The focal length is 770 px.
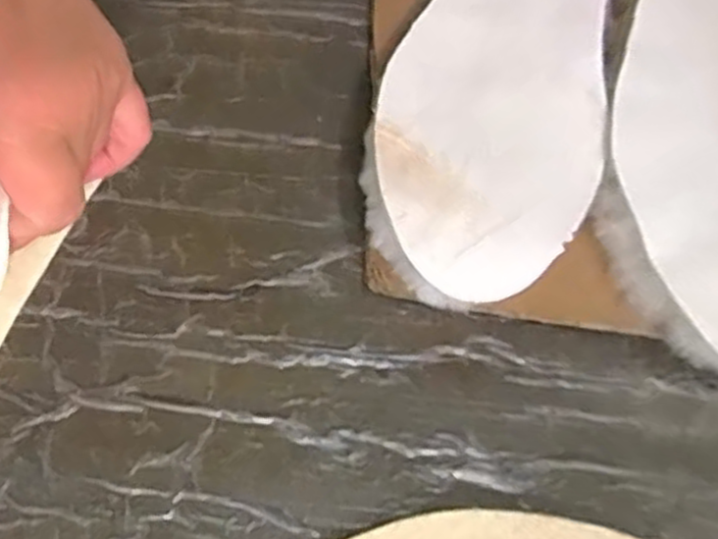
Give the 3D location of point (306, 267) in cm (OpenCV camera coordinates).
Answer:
(-2.5, -0.1, 32.8)

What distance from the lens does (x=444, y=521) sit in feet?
0.942

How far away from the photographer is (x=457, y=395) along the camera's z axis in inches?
12.61

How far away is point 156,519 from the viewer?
26.9cm

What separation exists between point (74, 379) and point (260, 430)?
0.074 metres

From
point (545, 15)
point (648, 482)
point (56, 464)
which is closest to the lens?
point (56, 464)

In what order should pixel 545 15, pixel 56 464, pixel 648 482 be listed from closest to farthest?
pixel 56 464 → pixel 648 482 → pixel 545 15

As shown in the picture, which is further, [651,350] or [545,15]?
[545,15]

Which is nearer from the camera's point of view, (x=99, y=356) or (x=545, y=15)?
(x=99, y=356)

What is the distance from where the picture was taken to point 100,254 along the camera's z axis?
308 mm

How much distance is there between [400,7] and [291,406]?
209mm

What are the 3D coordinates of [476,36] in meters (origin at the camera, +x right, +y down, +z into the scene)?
(0.049, -0.107, 0.369)

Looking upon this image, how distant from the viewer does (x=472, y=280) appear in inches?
12.41

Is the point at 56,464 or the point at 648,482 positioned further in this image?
the point at 648,482

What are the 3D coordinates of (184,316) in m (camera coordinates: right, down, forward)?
(-0.072, 0.019, 0.306)

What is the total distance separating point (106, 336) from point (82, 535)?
7.5cm

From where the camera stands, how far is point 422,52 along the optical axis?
0.360m

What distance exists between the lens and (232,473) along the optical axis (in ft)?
0.932

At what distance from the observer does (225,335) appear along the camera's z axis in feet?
1.006

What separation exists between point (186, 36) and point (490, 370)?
0.209 meters

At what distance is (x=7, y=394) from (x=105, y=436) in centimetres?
4.1

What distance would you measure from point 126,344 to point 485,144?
0.171m

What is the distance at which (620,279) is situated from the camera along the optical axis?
0.341m
